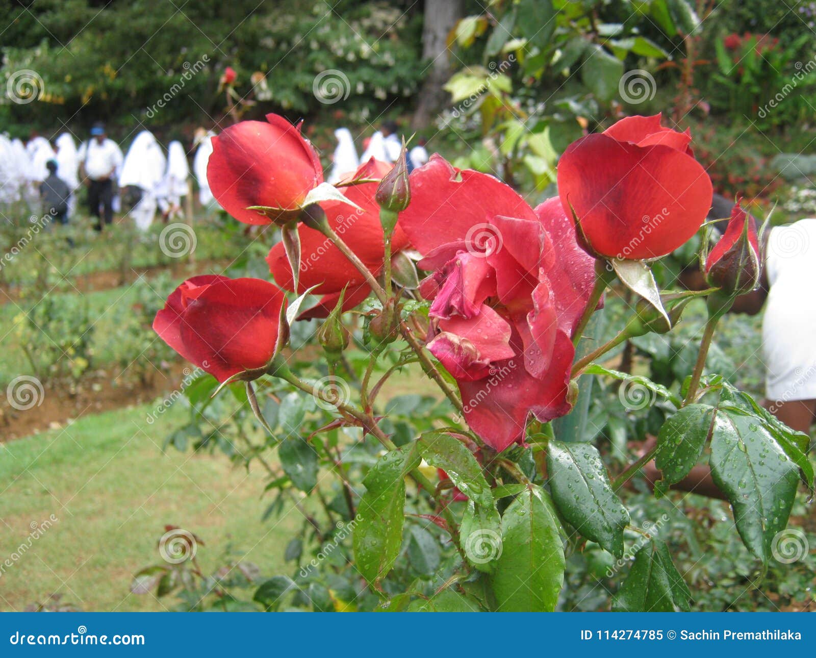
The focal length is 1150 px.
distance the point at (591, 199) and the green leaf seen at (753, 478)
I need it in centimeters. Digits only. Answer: 14.9
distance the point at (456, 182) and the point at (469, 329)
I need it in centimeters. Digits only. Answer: 7.9
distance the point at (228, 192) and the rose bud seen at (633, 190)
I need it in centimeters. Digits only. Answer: 18.0
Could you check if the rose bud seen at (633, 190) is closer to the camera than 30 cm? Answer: no
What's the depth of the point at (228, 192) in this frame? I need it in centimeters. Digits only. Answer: 51.9
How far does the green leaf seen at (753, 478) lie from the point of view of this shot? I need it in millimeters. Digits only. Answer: 519
